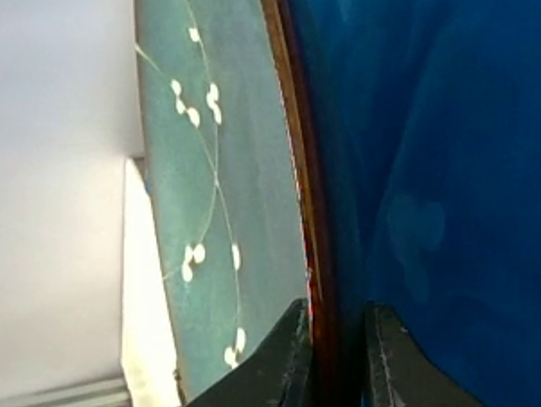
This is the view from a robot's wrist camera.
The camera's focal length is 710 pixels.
Input: Can you see whether point (x=31, y=17) or point (x=426, y=339) is farther from the camera?
a. point (x=426, y=339)
b. point (x=31, y=17)
Output: b.
Input: Tell me the distance between the camera and point (x=216, y=200).
a. 8.8 centimeters
b. 15.2 centimeters
c. 26.5 centimeters
d. 46.1 centimeters
Output: c.
Input: Does the camera see point (x=531, y=56) at a greater distance than point (x=261, y=146)?
a. No
b. Yes
Output: a.
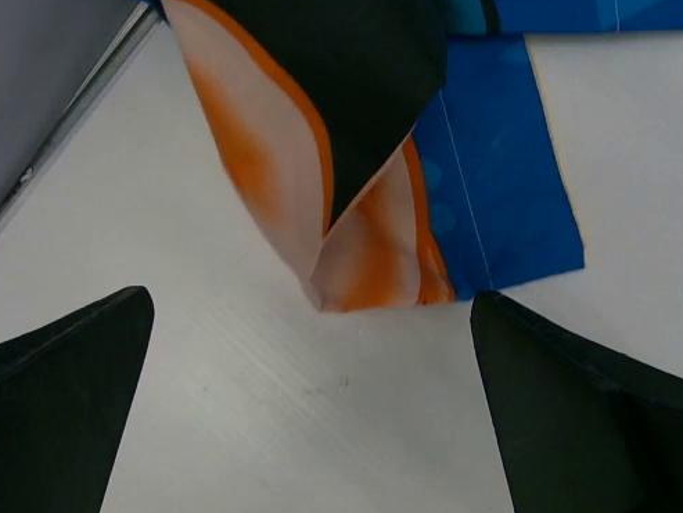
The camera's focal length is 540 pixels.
Input: Can you see whether point (x=78, y=86) or point (x=233, y=161) is farther from the camera?
a. point (x=78, y=86)
b. point (x=233, y=161)
Output: a.
Input: Tell me the distance between the camera and point (x=626, y=68).
a. 9.0 centimeters
b. 15.3 centimeters
c. 26.2 centimeters
Output: c.
Input: Does the camera see point (x=158, y=501) at a greater distance than point (x=532, y=336)?
a. No
b. Yes
Output: b.
